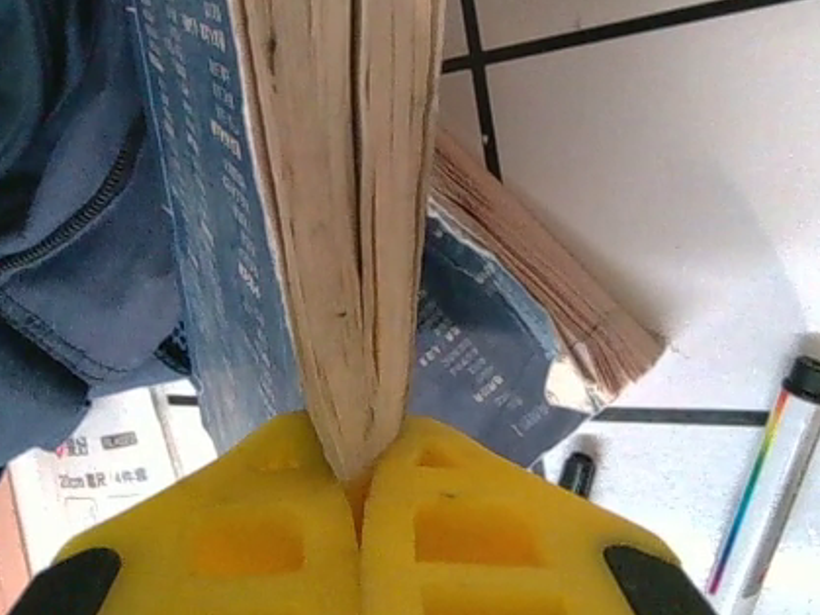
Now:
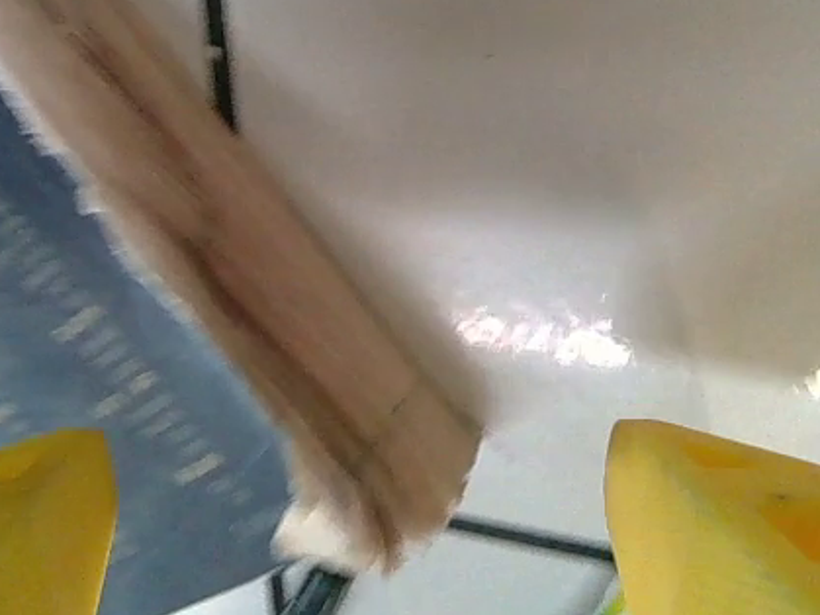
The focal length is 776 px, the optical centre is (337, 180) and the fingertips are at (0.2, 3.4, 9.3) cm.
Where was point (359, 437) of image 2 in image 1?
[586, 322]
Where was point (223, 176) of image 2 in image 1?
[491, 187]
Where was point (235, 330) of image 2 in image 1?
[512, 263]
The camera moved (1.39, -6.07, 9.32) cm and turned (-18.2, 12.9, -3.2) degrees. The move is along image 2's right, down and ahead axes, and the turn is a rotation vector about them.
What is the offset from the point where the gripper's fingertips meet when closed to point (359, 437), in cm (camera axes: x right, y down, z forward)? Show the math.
Match in image 1: (586, 322)
Lens distortion: small
Without the rotation = (586, 322) rotated by (18.2, -12.9, 3.2) degrees = (400, 80)
Parallax in y = 80 − 437 = -357 px
Pixels from centre = 80 − 180 = -100 px
Depth = (focal length × move down − pixels from centre × move ahead) / parallax = (776 × (-6.07) − (-100) × 9.32) / (-357) = (-4710.32 − (-932)) / (-357) = -3778.32 / (-357) = 10.6 cm
Right of the camera = (x − centre x) × depth / focal length = (359 − 337) × 10.6 / 776 = 0.3 cm
Down from the camera = (y − centre y) × depth / focal length = (437 − 180) × 10.6 / 776 = 3.5 cm
From the fingertips = (right, down, depth) − fingertips = (0.3, 3.5, 10.6) − (0.2, 3.4, 9.3) = (0.1, 0.1, 1.3) cm
Would the fingertips close on that exact spot? maybe
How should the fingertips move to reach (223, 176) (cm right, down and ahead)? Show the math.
Match in image 1: (491, 187)
Lens distortion: small
Without the rotation = (491, 187) rotated by (18.2, -12.9, 3.2) degrees = (322, -62)
Parallax in y = -62 − 176 = -238 px
Pixels from centre = -62 − 180 = -242 px
Depth = (focal length × move down − pixels from centre × move ahead) / parallax = (776 × (-6.07) − (-242) × 9.32) / (-238) = (-4710.32 − (-2255.44)) / (-238) = -2454.88 / (-238) = 10.3 cm
Right of the camera = (x − centre x) × depth / focal length = (223 − 337) × 10.3 / 776 = -1.5 cm
Down from the camera = (y − centre y) × depth / focal length = (176 − 180) × 10.3 / 776 = -0.1 cm
From the fingertips = (right, down, depth) − fingertips = (-1.5, -0.1, 10.3) − (0.2, 3.4, 9.3) = (-1.7, -3.5, 1.0) cm
Would the fingertips close on that exact spot? no
